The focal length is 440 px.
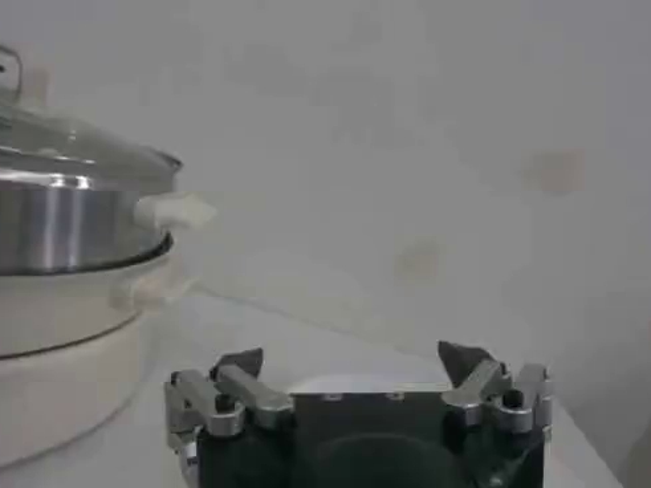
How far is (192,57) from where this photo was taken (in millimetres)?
660

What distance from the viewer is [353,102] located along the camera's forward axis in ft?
2.070

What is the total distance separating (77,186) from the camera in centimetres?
28.3

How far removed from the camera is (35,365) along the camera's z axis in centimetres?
29.6

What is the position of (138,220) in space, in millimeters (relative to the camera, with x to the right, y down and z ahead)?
(-139, -17, 329)

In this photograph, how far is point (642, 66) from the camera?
569 mm

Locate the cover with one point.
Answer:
(33, 127)

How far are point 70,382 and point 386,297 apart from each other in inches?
17.61

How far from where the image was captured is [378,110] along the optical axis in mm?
627

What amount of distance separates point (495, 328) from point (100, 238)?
55.7 centimetres

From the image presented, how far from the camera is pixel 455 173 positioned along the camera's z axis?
625 millimetres

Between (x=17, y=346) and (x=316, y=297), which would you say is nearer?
(x=17, y=346)

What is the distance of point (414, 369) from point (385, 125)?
1.156ft

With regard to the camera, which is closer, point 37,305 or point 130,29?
point 37,305

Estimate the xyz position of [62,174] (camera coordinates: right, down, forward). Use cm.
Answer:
(-16.4, -4.3, 27.7)

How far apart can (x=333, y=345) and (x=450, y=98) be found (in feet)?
1.266

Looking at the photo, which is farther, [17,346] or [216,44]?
[216,44]

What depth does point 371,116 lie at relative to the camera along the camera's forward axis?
630mm
